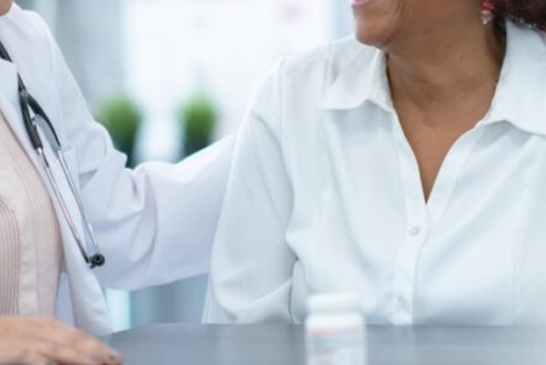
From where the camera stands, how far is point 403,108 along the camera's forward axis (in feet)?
6.99

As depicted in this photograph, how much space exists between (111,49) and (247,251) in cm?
352

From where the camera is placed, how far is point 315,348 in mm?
1516

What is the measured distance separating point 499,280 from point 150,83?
374 cm

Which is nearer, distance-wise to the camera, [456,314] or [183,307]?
[456,314]

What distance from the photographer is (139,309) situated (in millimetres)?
4379

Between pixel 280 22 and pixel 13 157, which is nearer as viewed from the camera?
pixel 13 157

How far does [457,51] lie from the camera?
6.96 ft

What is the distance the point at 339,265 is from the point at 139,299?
2.42 metres

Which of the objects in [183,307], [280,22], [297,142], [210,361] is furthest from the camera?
[280,22]

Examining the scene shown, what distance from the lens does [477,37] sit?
7.02 feet

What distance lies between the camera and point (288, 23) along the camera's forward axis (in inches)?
209

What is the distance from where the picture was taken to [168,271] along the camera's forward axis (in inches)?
95.9

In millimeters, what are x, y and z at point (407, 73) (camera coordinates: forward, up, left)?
(2140, 165, -205)

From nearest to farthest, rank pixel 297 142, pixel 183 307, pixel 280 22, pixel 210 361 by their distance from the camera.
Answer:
1. pixel 210 361
2. pixel 297 142
3. pixel 183 307
4. pixel 280 22

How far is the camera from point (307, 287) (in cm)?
205

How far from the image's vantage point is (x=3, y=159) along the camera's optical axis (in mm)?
2168

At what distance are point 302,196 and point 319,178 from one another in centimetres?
4

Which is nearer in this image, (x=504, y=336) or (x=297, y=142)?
(x=504, y=336)

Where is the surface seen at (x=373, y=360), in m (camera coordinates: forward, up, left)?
(1.59, -0.20, -0.11)

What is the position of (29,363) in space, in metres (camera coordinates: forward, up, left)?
(1.67, -0.21, 0.28)

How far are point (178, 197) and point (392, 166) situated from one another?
1.62 ft

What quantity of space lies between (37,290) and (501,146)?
726mm
